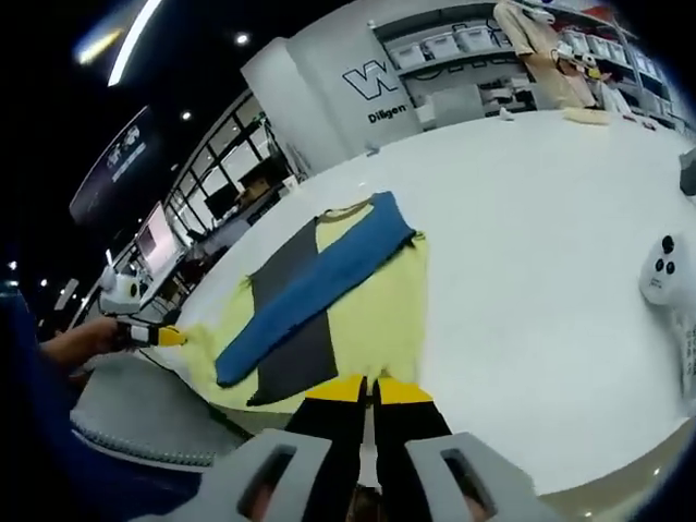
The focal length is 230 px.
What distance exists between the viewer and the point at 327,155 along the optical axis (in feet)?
8.640

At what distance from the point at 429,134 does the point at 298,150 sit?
222.4 centimetres

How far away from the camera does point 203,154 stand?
12.745ft

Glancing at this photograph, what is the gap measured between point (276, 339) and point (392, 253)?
6.65 inches

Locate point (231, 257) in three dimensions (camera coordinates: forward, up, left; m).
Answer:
(0.748, 0.015, 0.416)

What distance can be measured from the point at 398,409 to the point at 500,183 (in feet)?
1.156

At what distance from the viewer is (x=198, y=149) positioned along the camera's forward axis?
3784 millimetres

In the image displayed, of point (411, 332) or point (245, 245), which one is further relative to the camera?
point (245, 245)

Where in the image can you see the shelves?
[458, 48]

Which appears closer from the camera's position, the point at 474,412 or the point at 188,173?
the point at 474,412

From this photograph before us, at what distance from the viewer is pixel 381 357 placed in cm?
16.9

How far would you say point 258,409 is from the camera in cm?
17.3

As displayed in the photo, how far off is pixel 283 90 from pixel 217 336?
2.952m

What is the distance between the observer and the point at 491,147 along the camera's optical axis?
42.5 cm

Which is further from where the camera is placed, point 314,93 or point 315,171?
point 315,171

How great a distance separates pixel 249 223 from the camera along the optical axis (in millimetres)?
2367

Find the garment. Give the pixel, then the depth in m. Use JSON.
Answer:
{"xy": [326, 293], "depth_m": 0.267}

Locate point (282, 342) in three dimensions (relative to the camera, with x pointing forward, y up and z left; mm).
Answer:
(239, -90, 74)

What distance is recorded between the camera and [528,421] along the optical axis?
0.075m
